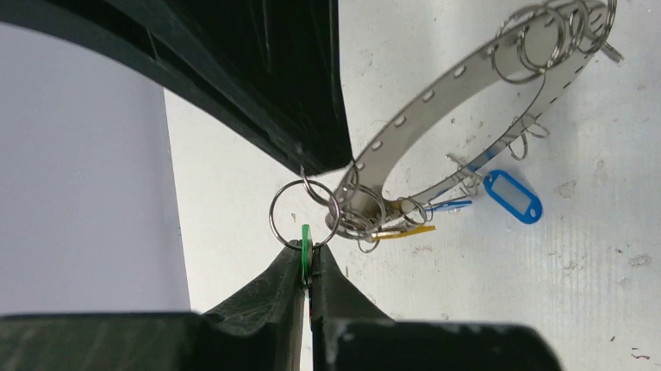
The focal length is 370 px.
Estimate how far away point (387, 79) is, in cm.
32.9
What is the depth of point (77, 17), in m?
0.097
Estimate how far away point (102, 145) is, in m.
0.580
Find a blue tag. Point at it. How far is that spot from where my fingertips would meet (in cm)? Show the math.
Where the fingertips would meet: at (309, 249), depth ≈ 14.9 cm
Blue tag: at (508, 193), depth ≈ 27.4 cm
Forward = object depth − fingertip depth = 27.4 − 14.9 = 12.5 cm
Right of the fingertips ≈ 14.2 cm
Down from the fingertips ≈ -2.7 cm
Total distance = √(forward² + right² + down²) = √(12.5² + 14.2² + (-2.7)²) = 19.1 cm
